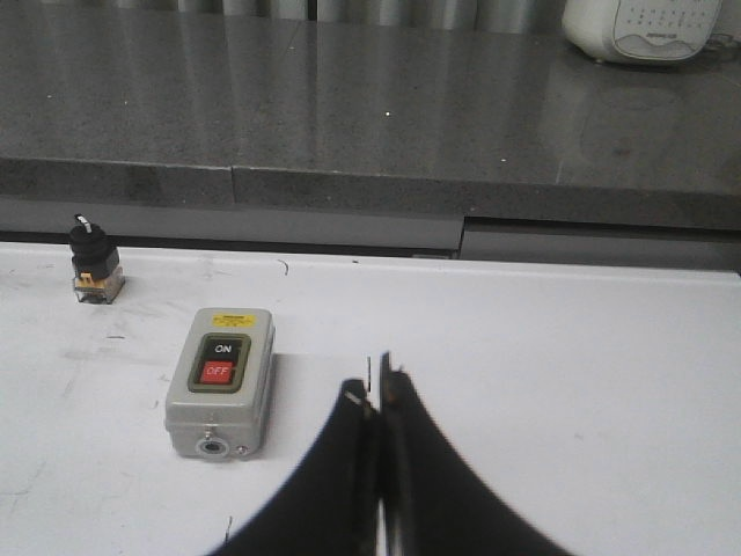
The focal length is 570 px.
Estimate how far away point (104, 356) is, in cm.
44.6
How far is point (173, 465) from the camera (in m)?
0.369
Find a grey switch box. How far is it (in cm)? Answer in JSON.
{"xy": [217, 404], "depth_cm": 34.7}
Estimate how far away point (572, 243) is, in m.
0.585
